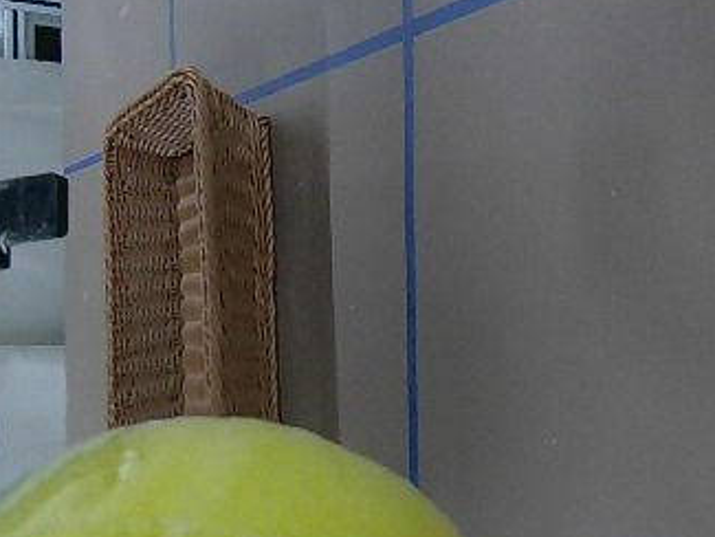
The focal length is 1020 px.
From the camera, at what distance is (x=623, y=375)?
17.55 inches

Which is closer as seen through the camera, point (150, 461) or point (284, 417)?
point (150, 461)

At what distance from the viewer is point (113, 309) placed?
888 millimetres

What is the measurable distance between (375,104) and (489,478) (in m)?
0.243

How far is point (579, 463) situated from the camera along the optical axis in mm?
471

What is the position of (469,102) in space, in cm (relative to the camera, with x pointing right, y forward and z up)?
(6.1, 54.5, 8.9)

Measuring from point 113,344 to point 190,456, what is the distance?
0.781m

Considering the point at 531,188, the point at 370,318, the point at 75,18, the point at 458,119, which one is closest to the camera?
the point at 531,188

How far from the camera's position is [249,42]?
0.792 meters

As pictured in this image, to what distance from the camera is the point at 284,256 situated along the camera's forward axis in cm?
73.7

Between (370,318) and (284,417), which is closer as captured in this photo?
(370,318)

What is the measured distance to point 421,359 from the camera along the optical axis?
0.586 metres

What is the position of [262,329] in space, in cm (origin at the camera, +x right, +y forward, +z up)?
(-6.8, 73.3, -4.4)

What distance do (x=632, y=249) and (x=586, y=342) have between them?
0.051 meters

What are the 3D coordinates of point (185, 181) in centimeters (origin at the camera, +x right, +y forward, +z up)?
(-14.6, 87.6, 7.4)

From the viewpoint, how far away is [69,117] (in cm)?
124.8

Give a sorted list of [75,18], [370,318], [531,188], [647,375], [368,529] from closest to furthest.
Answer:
[368,529]
[647,375]
[531,188]
[370,318]
[75,18]

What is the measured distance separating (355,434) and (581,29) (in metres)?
0.304

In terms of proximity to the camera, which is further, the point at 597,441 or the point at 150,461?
the point at 597,441

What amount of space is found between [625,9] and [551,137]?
2.81 inches

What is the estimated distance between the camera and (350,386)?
2.152 ft

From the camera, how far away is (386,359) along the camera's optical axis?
619mm

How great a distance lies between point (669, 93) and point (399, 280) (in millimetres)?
227
